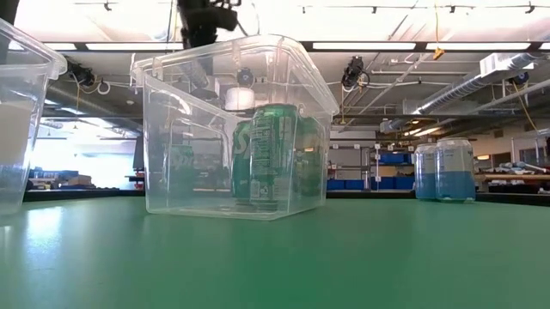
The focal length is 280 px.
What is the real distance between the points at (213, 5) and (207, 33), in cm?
6.2
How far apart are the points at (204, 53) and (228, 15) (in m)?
0.090
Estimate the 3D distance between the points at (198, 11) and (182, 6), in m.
0.082
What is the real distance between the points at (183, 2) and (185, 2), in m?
0.003
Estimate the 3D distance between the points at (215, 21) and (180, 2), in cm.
9.9
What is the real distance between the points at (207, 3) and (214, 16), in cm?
8.3
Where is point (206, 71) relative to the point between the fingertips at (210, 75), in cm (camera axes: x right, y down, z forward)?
-0.6, -0.4, -1.0
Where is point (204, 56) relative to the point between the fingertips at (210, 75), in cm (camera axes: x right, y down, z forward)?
-0.7, -3.1, -2.3
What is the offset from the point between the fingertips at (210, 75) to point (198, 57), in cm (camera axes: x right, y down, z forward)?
-1.8, -2.8, -2.8
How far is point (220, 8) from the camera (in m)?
0.550
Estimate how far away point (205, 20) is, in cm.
47.8
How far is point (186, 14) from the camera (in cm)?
53.2
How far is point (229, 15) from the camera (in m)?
0.558
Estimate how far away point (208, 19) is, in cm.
48.0
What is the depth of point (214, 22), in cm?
48.4
